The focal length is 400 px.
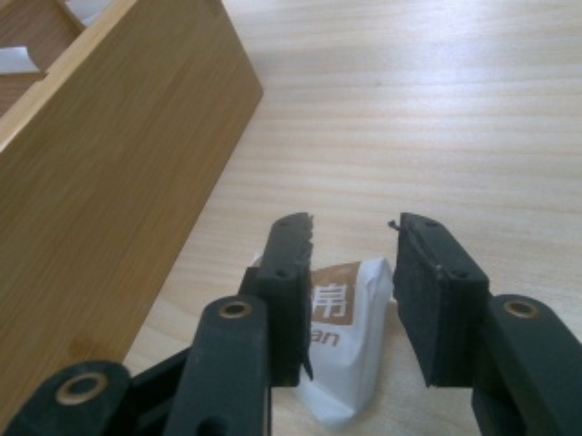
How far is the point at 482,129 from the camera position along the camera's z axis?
152mm

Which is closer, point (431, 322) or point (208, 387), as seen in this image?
point (208, 387)

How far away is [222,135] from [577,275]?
0.15m

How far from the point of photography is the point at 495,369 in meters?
0.06

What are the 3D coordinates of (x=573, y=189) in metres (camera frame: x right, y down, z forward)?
(0.095, -0.010, 0.126)

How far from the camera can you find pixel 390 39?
0.20 m

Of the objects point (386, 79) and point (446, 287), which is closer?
point (446, 287)

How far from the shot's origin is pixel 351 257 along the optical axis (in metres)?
0.14

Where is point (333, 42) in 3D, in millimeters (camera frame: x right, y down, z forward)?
(24, -97, 217)

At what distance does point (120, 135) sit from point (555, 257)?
0.477ft

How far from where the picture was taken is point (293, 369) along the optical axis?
0.08 metres

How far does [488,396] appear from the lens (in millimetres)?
67

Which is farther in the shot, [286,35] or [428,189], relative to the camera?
[286,35]

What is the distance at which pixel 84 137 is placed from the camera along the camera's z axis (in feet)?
0.41

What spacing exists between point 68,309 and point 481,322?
11.7cm

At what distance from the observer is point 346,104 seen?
0.18m

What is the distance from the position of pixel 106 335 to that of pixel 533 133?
171 millimetres

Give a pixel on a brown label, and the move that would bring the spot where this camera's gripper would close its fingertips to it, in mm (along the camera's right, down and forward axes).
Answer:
(333,295), offset (-4, 16, 4)
